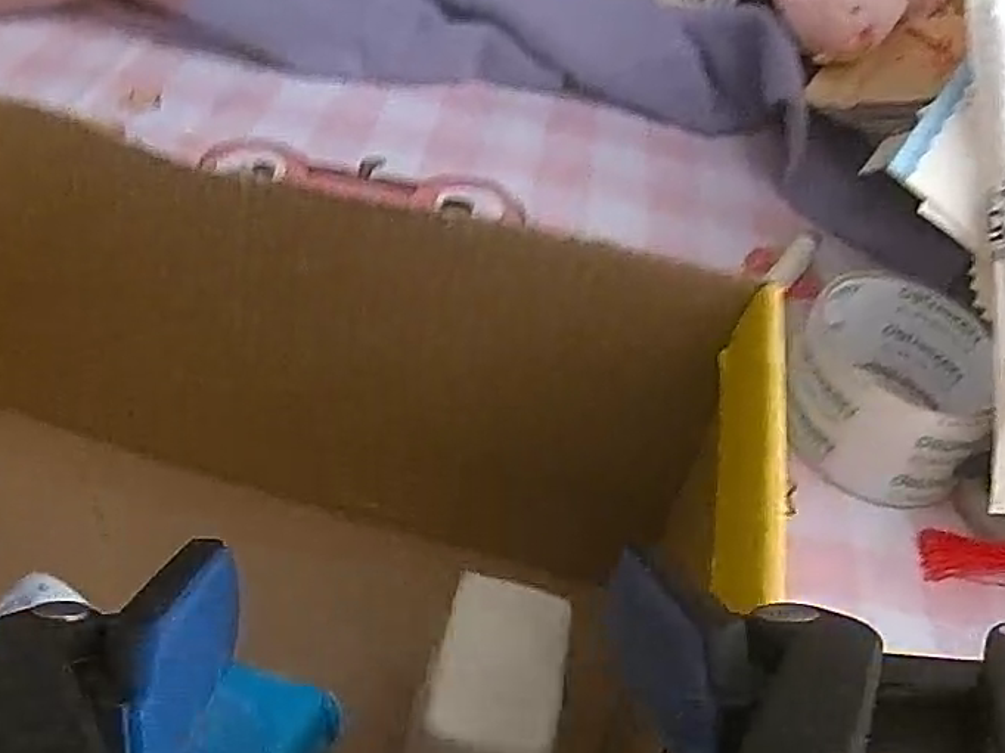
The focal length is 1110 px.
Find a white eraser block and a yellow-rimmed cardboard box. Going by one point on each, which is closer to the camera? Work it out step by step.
White eraser block: at (487, 699), depth ~ 23.8 cm
Yellow-rimmed cardboard box: at (295, 307), depth ~ 28.1 cm
Depths: 23.8 < 28.1
Closer to the camera: white eraser block
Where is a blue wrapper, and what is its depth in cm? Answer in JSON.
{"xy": [244, 743], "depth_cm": 23.7}
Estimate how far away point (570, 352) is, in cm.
26.8
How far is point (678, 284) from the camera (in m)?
0.25
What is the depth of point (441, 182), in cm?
48.3
